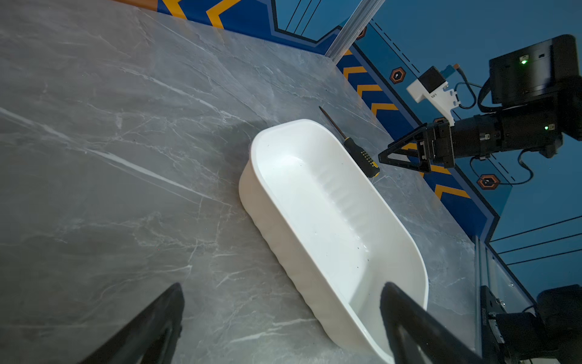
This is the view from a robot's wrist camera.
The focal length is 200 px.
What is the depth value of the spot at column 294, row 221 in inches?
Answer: 10.4
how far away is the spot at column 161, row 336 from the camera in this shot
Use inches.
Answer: 3.0
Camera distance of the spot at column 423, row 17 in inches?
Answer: 23.5
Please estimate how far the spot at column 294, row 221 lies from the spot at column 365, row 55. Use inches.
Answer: 27.5
